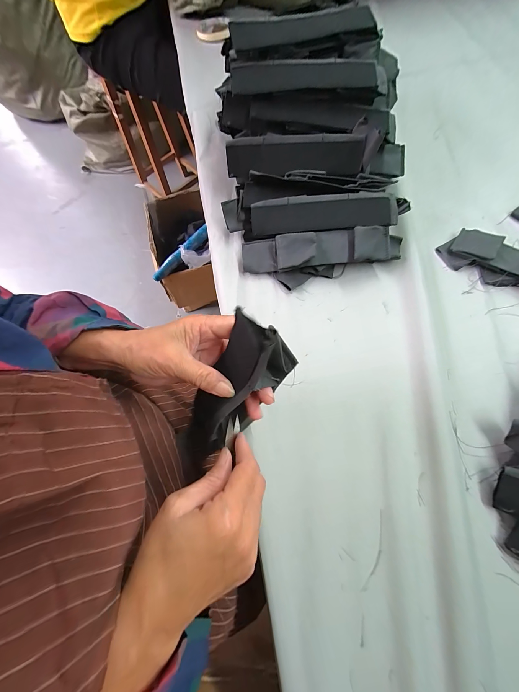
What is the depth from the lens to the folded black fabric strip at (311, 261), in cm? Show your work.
Edges: (242, 270), (401, 243)
Real size parallel to the image plane ≈ 22.1 cm
Size in pixels = √((401 - 242)² + (270 - 243)²) = 161 px
Focal length ≈ 260 px
Depth = focal length · real size / size in pixels = 260 · 22.1 / 161 = 35.7 cm
